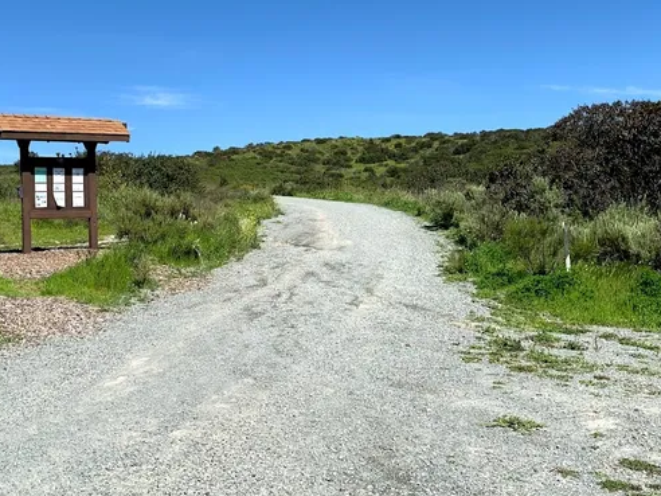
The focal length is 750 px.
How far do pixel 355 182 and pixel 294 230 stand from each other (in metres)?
34.7

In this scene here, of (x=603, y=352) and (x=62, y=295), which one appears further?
(x=62, y=295)

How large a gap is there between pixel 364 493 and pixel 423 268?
11264 mm

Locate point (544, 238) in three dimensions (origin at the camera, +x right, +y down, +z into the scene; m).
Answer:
(4.16, -0.20, 14.99)

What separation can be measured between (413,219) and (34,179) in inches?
569

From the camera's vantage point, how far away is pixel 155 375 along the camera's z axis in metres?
7.22

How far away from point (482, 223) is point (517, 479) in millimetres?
14518

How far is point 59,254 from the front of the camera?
15.4 meters

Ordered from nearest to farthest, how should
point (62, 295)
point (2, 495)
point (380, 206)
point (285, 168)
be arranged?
point (2, 495) < point (62, 295) < point (380, 206) < point (285, 168)

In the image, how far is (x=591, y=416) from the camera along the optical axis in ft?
20.1

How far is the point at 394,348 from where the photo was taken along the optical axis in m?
8.67

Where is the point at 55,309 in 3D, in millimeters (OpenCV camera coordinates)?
(-3773, 849, 10240)

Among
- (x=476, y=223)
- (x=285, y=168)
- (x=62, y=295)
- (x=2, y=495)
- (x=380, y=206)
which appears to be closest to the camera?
(x=2, y=495)

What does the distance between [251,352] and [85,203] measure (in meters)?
8.75

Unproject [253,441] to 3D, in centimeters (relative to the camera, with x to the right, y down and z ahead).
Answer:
(-55, 135, 537)

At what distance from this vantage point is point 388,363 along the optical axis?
313 inches

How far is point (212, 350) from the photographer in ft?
27.5

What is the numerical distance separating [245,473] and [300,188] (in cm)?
4292

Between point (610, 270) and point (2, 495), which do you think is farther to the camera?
point (610, 270)

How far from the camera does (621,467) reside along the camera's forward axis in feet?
16.4

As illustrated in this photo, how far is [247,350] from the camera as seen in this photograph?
27.6ft

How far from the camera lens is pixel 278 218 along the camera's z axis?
86.1 feet

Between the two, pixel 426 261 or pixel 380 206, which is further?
pixel 380 206
